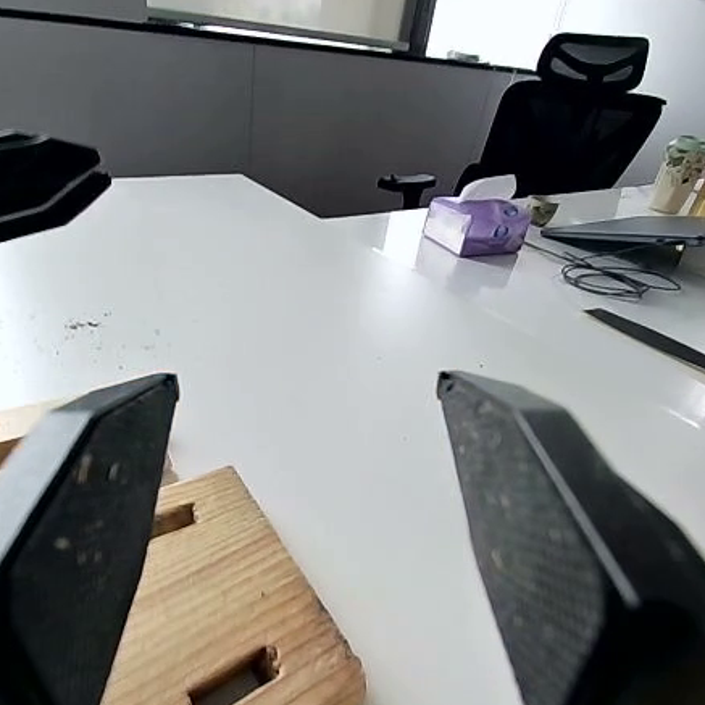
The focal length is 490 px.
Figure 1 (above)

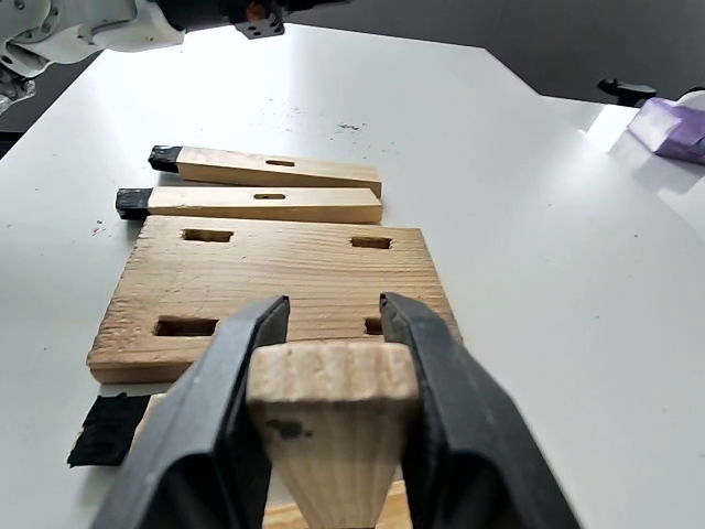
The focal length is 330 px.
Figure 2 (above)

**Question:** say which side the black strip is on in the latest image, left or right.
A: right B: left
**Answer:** B

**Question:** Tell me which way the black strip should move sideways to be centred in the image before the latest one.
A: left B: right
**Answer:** A

